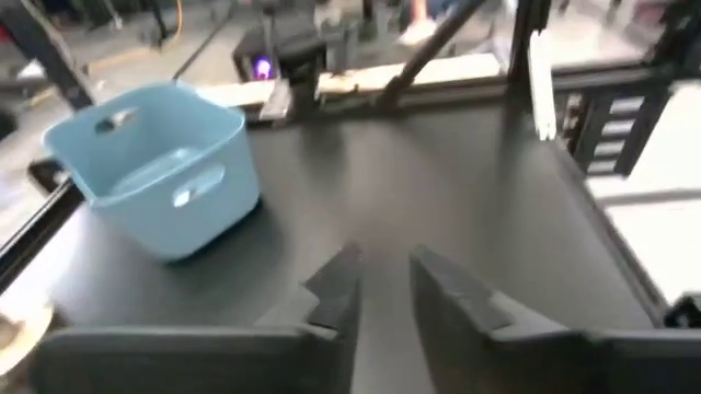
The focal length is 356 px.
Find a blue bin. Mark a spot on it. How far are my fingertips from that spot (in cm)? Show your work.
Where the fingertips would meet: at (386, 263), depth ≈ 11.0 cm
Blue bin: at (154, 164), depth ≈ 61.8 cm
Forward = object depth − fingertip depth = 61.8 − 11.0 = 50.8 cm
Right of the fingertips ≈ -36.1 cm
Down from the fingertips ≈ -8.3 cm
Total distance = √(forward² + right² + down²) = √(50.8² + (-36.1)² + (-8.3)²) = 62.9 cm
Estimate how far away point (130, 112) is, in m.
0.573
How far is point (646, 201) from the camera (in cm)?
145.2
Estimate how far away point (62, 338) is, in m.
0.035
